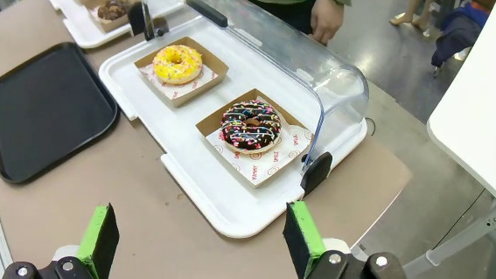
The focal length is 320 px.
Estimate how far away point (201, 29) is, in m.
0.682
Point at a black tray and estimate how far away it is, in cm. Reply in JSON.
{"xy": [50, 108], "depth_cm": 56.9}
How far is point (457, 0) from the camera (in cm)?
160.8
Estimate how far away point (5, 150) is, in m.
0.512
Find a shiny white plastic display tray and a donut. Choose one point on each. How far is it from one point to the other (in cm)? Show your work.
Shiny white plastic display tray: at (239, 209), depth ≈ 42.1 cm
Donut: at (250, 122), depth ≈ 48.1 cm
Offset across the image ≈ 12.0 cm
Depth offset = 48.1 - 42.1 = 6.0 cm
Distance = sqrt(offset across the image^2 + depth offset^2) = sqrt(12.0^2 + 6.0^2) = 13.4 cm
